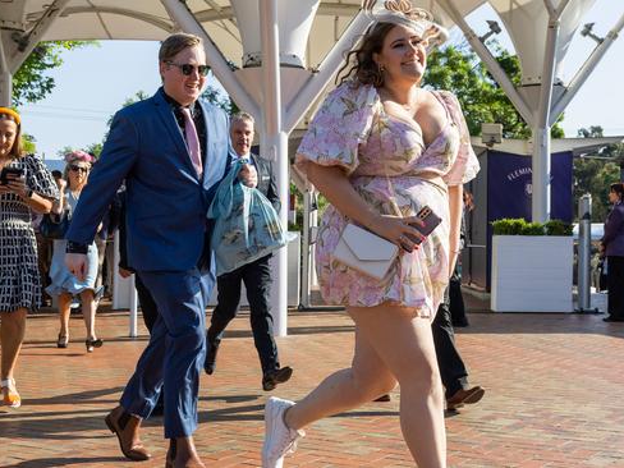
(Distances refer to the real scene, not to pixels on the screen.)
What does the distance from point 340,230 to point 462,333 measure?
8.65m

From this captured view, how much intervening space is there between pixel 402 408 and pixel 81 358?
251 inches

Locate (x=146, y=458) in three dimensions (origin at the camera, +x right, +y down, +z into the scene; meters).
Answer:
(-0.82, 1.11, 5.03)

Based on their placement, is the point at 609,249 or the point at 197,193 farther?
the point at 609,249

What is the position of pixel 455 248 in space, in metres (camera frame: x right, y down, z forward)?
(0.57, 0.06, 4.09)

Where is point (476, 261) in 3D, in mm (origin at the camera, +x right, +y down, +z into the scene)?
(3550, 594, 22153)

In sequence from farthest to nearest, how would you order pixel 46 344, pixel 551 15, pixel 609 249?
1. pixel 551 15
2. pixel 609 249
3. pixel 46 344

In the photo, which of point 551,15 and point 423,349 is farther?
point 551,15

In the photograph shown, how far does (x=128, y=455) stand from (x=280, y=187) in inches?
271

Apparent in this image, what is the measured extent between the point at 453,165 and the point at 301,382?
13.6 feet

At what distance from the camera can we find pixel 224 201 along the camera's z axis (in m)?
4.75

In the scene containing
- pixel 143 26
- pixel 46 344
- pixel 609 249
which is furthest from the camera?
pixel 143 26

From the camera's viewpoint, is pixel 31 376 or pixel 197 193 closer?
pixel 197 193

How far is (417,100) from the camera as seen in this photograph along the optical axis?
3933mm

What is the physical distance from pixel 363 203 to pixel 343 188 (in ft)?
0.32

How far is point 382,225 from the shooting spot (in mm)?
3592

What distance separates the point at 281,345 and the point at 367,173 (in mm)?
6980

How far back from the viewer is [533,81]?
20.9m

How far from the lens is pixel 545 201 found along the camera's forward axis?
64.4ft

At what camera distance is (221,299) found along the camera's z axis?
24.5 ft

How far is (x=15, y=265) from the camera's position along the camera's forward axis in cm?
643

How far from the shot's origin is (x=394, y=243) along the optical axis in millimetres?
3582

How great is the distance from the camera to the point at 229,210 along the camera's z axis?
4722 millimetres
